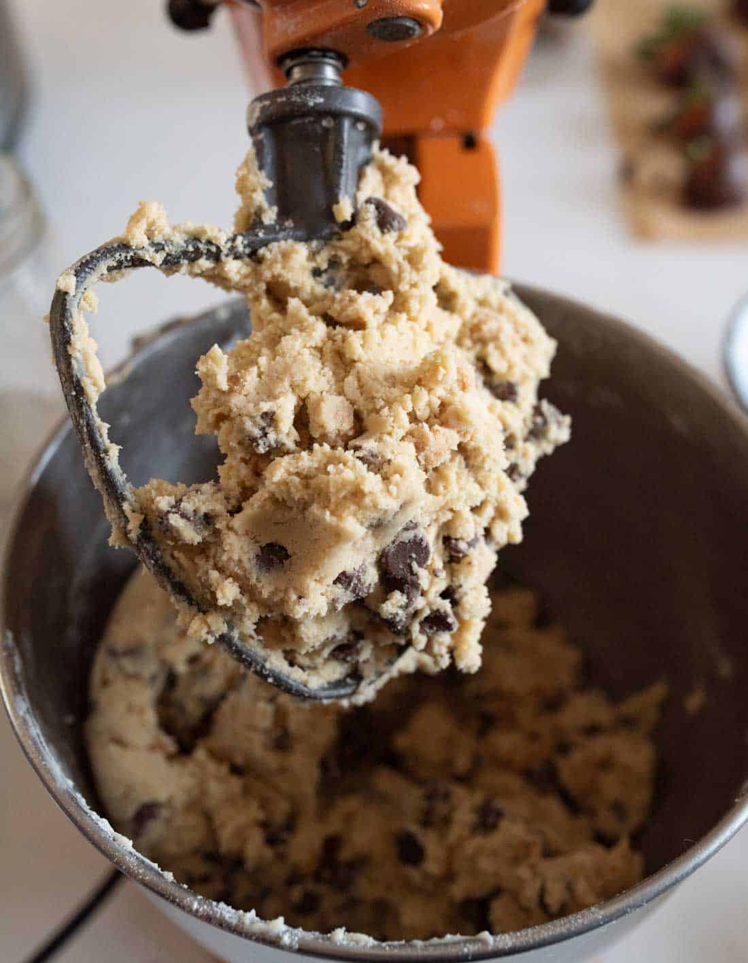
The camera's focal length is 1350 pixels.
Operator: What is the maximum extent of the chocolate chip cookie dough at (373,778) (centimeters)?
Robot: 16.5 cm
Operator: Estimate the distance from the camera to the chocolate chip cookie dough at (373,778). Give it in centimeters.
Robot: 42.1 cm
